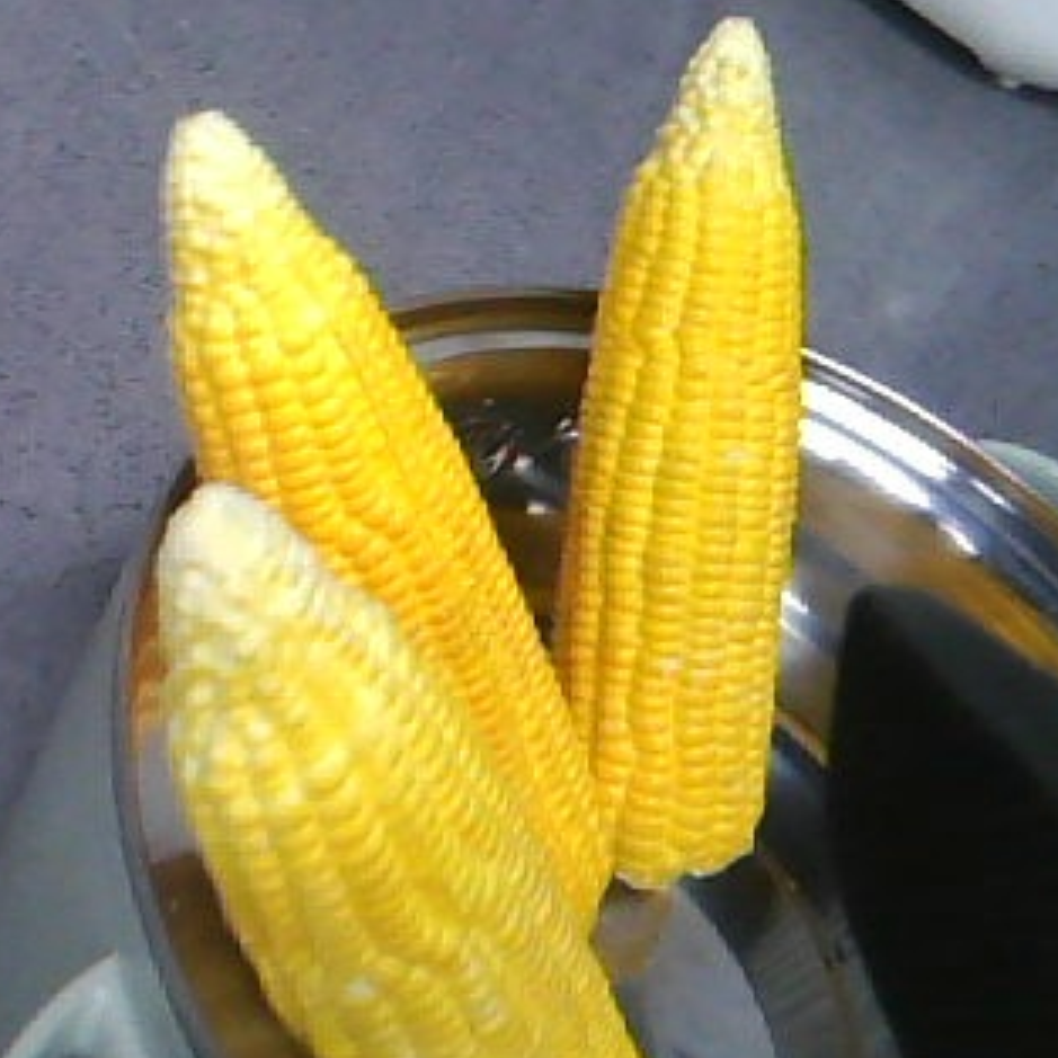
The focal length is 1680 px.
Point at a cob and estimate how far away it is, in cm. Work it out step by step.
Location: (677, 542)
Edges: (640, 884), (735, 20)
Apparent size = sqrt((735 - 640)^2 + (884 - 20)^2) = 869 px
Physical size: about 18.3 cm
Depth = focal length * physical size / apparent size = 1680 * 18.3 / 869 = 35.4 cm
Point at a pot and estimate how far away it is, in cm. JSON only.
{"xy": [136, 1056], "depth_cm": 24.7}
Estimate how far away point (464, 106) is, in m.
0.69
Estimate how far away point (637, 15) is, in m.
0.80
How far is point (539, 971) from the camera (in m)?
0.26
